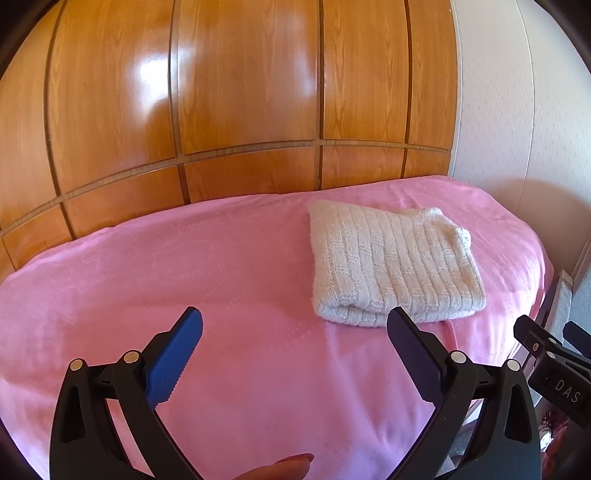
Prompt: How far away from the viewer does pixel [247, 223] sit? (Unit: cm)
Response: Estimated at 50.0 cm.

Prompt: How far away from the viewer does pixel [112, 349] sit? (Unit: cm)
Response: Estimated at 21.4 cm.

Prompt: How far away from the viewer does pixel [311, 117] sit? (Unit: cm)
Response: Estimated at 58.8 cm.

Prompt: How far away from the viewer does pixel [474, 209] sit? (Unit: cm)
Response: Estimated at 61.0 cm.

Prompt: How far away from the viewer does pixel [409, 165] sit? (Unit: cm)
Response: Estimated at 83.9 cm.

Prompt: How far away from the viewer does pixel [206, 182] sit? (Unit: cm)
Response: Estimated at 57.0 cm.

